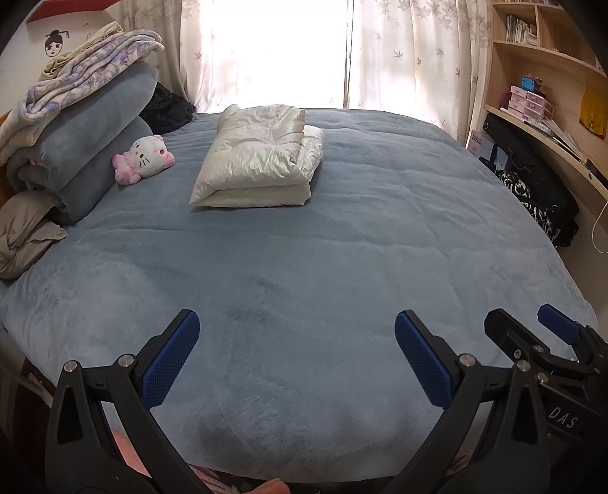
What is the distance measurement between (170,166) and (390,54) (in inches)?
68.61

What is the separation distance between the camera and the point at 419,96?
149.4cm

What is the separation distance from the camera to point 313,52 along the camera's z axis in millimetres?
1326

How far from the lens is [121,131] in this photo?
29.25 inches

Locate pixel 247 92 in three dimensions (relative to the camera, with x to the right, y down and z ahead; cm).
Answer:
(-40.7, -114.5, 152.0)

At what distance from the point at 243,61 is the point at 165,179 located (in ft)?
4.353

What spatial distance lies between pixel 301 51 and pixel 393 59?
70.8 centimetres

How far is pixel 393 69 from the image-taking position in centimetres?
138.0

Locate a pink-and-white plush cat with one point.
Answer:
[143, 156]

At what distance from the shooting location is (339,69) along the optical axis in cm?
142.5

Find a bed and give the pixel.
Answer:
[342, 266]

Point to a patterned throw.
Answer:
[87,76]

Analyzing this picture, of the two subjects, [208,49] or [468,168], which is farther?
[208,49]

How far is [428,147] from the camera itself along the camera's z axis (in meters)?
0.764

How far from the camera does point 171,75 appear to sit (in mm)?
1286

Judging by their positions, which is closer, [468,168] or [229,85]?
[468,168]

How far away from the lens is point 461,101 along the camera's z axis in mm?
1332

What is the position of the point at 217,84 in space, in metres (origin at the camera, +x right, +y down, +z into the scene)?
(-0.644, -1.216, 1.453)

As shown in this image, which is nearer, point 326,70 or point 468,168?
point 468,168

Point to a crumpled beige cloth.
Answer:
(27, 232)

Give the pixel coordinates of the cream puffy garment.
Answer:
(258, 160)

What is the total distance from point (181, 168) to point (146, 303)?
54.1cm
